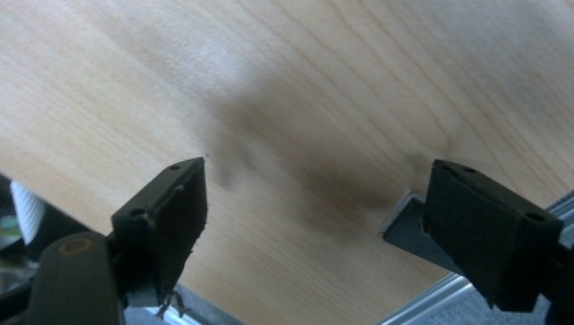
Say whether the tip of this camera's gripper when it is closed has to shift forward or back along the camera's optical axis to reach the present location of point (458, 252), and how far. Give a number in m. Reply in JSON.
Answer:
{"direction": "back", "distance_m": 0.033}

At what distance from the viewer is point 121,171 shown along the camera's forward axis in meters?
0.118

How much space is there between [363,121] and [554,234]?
0.058 metres

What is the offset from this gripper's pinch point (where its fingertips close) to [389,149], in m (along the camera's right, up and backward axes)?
(0.028, 0.013, 0.008)

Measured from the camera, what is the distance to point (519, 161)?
4.01 inches

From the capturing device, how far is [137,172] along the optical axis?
0.118 metres

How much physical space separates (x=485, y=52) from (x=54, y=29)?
0.139 metres

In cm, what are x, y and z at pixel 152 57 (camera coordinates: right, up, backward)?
(-4.5, 3.6, -9.8)

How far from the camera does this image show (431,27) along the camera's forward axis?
3.44 inches

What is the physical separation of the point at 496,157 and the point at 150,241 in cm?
11.1

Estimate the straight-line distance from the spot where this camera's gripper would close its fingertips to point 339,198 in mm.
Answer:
13

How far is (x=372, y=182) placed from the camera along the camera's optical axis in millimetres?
110

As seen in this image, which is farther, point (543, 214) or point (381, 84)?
point (381, 84)

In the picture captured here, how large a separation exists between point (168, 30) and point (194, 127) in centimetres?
3.3

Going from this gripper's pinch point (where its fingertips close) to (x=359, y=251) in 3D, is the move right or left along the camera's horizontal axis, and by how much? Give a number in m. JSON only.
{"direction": "right", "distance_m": 0.022}

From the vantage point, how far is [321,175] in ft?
0.364

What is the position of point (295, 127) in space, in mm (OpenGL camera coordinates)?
(4, 12, -104)

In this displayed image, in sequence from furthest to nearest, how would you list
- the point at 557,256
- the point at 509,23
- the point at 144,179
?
the point at 144,179, the point at 509,23, the point at 557,256

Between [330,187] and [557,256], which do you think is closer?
[557,256]

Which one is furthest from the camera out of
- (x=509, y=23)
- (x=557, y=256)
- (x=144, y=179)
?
(x=144, y=179)

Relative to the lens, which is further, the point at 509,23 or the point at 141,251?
the point at 509,23

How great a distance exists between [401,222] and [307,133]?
0.169 feet

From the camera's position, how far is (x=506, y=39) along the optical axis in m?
0.087

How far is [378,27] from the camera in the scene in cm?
8.9

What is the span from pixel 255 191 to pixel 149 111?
0.049 metres

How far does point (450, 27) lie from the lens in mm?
87

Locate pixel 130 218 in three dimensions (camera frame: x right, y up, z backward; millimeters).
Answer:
(-32, -11, -61)
